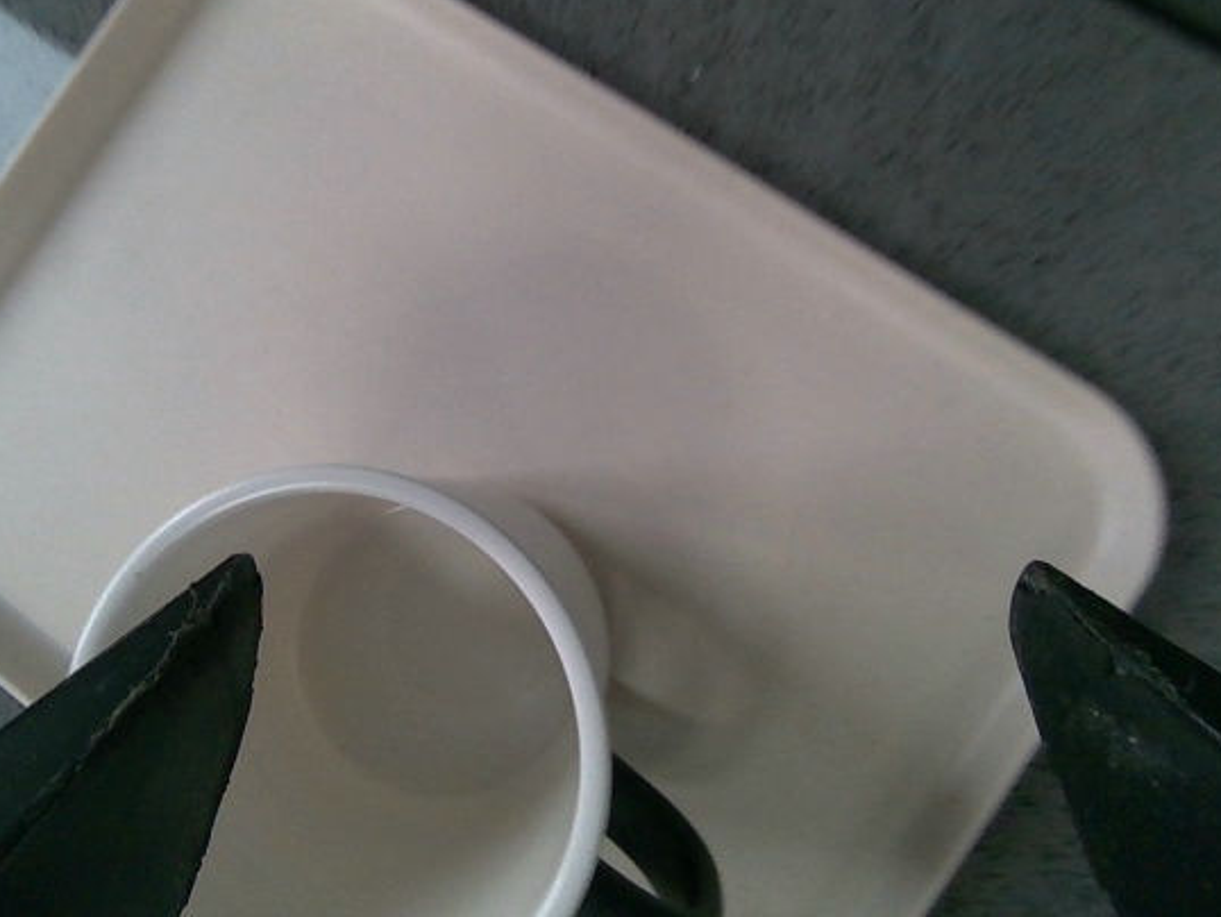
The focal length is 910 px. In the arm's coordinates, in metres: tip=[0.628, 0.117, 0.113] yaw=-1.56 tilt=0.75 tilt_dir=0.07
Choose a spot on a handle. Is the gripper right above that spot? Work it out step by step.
Handle: at (650, 831)
Spot straight below the gripper: (615, 588)
Gap right in the image ≈ 0.006 m
Gap up in the image ≈ -0.043 m
Image right, in the arm's axes = (cos(yaw), sin(yaw)) = (cos(-1.56), sin(-1.56)) = (0.011, -1.000)
Image up, in the arm's axes = (-sin(yaw), cos(yaw)) = (1.000, 0.011)
Move = gap right * image right + gap up * image up = 0.006 * (0.011, -1.000) + (-0.043) * (1.000, 0.011) = (-0.043, -0.006) m
Goal = tip + move = (0.628, 0.117) + (-0.043, -0.006) = (0.585, 0.111) m
Distance to move = sqrt((-0.043)^2 + (-0.006)^2) = 0.043 m
Lined up (within 0.02 m)? 0.043 >= 0.02, so no
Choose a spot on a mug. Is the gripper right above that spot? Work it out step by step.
Mug: at (430, 768)
Spot straight below the gripper: (615, 588)
Gap right in the image ≈ -0.046 m
Gap up in the image ≈ -0.046 m
Image right, in the arm's axes = (cos(yaw), sin(yaw)) = (cos(-1.56), sin(-1.56)) = (0.011, -1.000)
Image up, in the arm's axes = (-sin(yaw), cos(yaw)) = (1.000, 0.011)
Move = gap right * image right + gap up * image up = -0.046 * (0.011, -1.000) + (-0.046) * (1.000, 0.011) = (-0.047, 0.045) m
Goal = tip + move = (0.628, 0.117) + (-0.047, 0.045) = (0.581, 0.162) m
Distance to move = sqrt((-0.047)^2 + 0.045^2) = 0.065 m
Lined up (within 0.02 m)? 0.065 >= 0.02, so no
